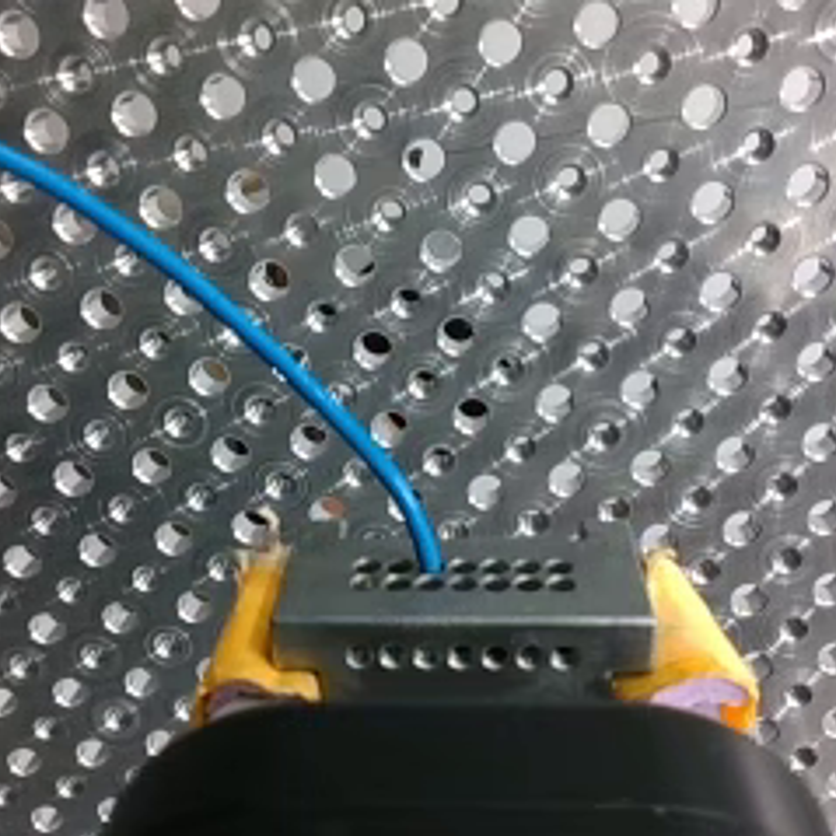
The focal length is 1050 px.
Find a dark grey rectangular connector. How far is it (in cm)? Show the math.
Location: (515, 627)
Endpoints: (273, 627), (651, 612)
Apparent size = √((651 - 273)² + (627 - 612)²) = 378 px
True size ≈ 4.1 cm
Depth = focal length · true size / apparent size = 1050 · 4.1 / 378 = 11.4 cm
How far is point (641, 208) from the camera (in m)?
0.232
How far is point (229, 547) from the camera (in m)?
0.267
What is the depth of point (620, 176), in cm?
22.9
